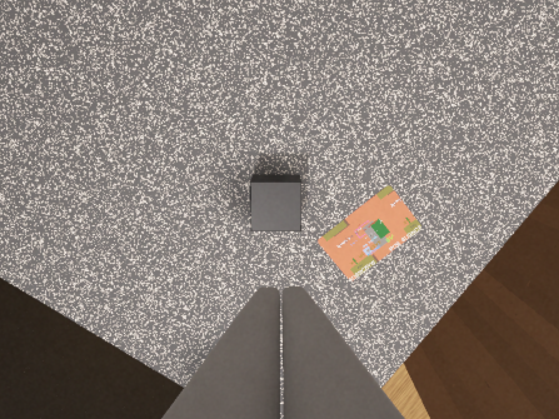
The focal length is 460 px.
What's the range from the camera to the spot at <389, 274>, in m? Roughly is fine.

0.44 metres

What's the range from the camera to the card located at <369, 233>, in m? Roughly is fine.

0.43 metres

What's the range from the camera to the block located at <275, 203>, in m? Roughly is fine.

0.38 metres

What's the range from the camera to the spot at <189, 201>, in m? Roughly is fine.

0.42 metres

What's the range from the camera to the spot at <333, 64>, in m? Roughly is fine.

0.40 metres

